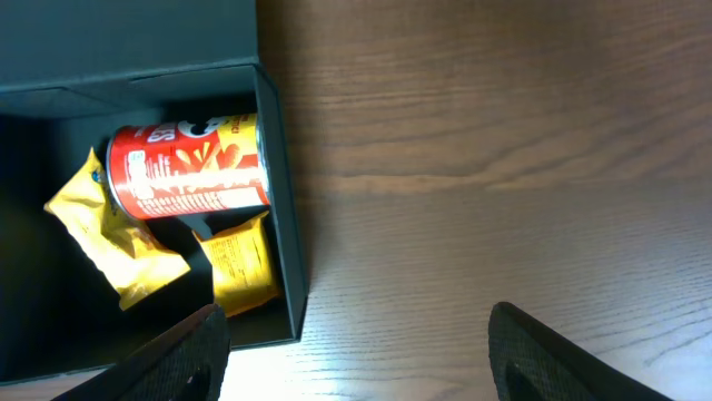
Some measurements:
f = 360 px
If the yellow packet at (x=139, y=266) were removed, would the number of items to the right of the gripper, from the camera's view, go down?
Answer:
No
To approach the yellow packet at (x=139, y=266) from its side facing toward the gripper, should you come in from the right or left, in the camera's view?
Answer:
Right
Which thirds line could the box at (x=115, y=65) reach without crossing the centre of the frame: right or left?
Answer:
Left
